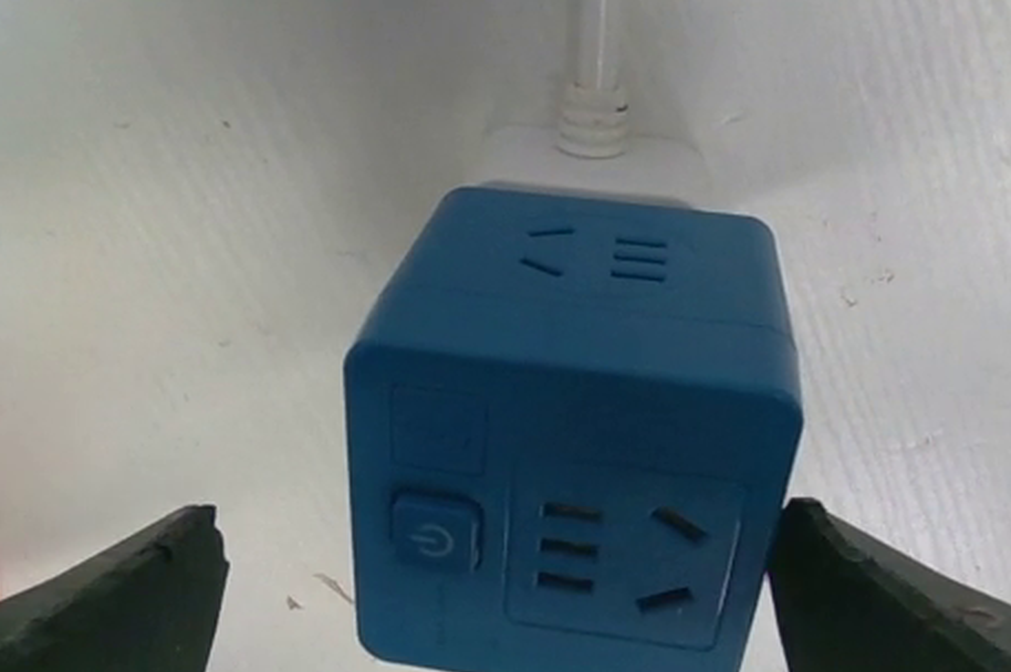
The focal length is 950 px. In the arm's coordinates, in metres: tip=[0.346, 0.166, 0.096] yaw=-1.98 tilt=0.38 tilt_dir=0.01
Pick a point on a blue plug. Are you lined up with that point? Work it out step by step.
Blue plug: at (569, 456)
Spot straight below the gripper: (488, 520)
Error right in the image ≈ 0.013 m
Error up in the image ≈ 0.022 m
Image right, in the arm's axes = (cos(yaw), sin(yaw)) = (cos(-1.98), sin(-1.98)) = (-0.398, -0.917)
Image up, in the arm's axes = (-sin(yaw), cos(yaw)) = (0.917, -0.398)
Move = error right × image right + error up × image up = 0.013 × (-0.398, -0.917) + 0.022 × (0.917, -0.398) = (0.015, -0.021) m
Target = tip + move = (0.346, 0.166) + (0.015, -0.021) = (0.361, 0.145) m
Length of the move = √(0.015² + (-0.021)²) = 0.026 m
Lined up (within 0.02 m)? 0.026 ≥ 0.02, so no
